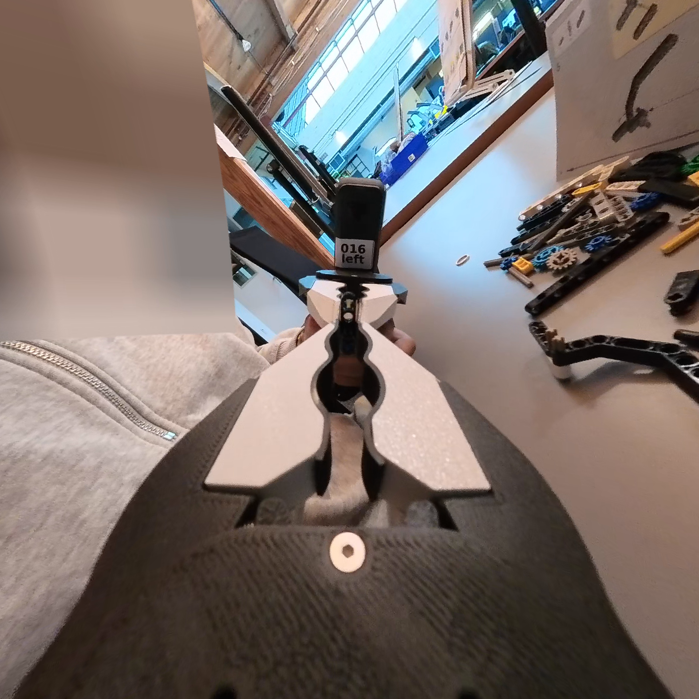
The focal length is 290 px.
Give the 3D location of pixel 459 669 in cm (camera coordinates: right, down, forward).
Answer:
(1.4, 4.2, 3.8)

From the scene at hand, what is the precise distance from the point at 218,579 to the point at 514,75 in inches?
60.00

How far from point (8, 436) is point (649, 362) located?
28.5 cm

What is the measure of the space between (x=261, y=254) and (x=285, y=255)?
0.180 metres

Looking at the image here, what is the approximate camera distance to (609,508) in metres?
0.104

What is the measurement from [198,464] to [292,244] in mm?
2012

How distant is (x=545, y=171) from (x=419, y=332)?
0.837 ft

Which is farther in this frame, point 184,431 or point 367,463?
point 184,431

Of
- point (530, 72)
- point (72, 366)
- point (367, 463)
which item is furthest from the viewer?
point (530, 72)

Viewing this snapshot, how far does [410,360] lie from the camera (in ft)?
0.344

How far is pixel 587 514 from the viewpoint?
107 mm

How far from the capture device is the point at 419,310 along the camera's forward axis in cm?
33.5

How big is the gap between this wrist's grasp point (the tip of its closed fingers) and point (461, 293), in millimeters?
182

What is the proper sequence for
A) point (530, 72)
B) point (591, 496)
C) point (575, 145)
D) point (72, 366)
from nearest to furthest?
point (591, 496) < point (72, 366) < point (575, 145) < point (530, 72)

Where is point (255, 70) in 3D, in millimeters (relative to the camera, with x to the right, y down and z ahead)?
(-1553, -4593, 4821)

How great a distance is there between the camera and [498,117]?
68.7cm

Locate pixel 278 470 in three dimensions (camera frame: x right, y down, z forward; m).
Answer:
(-0.016, 0.028, 0.067)

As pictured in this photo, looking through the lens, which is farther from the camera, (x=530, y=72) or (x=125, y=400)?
(x=530, y=72)

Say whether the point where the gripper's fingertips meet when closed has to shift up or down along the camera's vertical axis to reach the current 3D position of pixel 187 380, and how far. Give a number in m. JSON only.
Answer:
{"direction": "down", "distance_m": 0.038}

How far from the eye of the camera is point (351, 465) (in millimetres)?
211

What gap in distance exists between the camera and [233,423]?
3.10 inches

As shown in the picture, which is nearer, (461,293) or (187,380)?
(187,380)

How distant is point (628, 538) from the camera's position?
0.313 ft

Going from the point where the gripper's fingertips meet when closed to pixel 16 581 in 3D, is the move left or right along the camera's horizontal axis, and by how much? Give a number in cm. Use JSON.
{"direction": "left", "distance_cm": 12.8}

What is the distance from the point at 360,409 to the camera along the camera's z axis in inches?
11.00

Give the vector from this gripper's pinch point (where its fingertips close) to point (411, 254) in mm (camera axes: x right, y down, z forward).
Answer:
(109, -154, 367)

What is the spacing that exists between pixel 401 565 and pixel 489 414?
0.459ft
